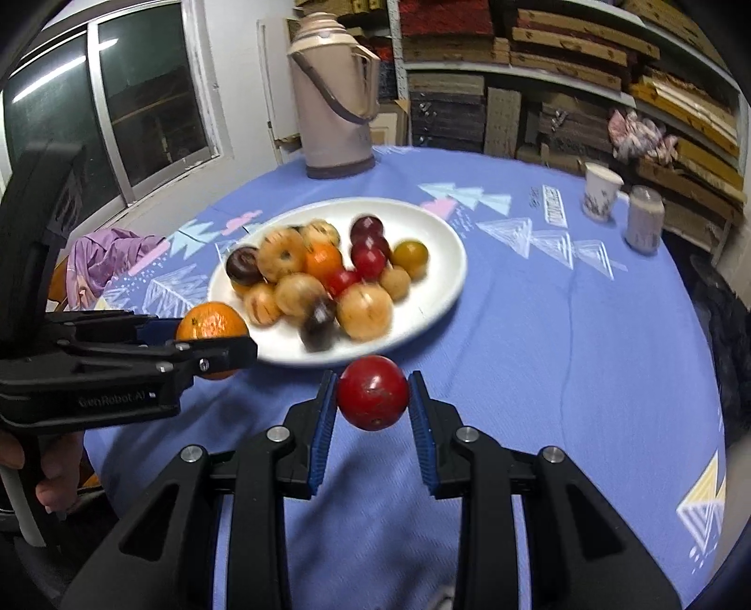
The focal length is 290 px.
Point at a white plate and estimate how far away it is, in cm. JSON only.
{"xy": [431, 291], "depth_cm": 25.3}
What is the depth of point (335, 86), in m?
0.42
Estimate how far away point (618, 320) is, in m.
0.21
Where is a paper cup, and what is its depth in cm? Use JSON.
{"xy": [603, 183], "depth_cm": 31.6}
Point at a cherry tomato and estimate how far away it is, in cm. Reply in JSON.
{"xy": [371, 390], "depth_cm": 10.8}
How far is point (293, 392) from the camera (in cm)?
20.7
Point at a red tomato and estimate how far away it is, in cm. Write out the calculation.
Position in the image: (369, 263)
Endpoints: (353, 264), (385, 265)
Apparent span = √((385 - 353)² + (265 - 264)²) = 32 px
Physical span ≈ 2.8 cm
Distance from the camera = focal length × physical span / apparent span = 290 × 2.8 / 32 = 25.4 cm
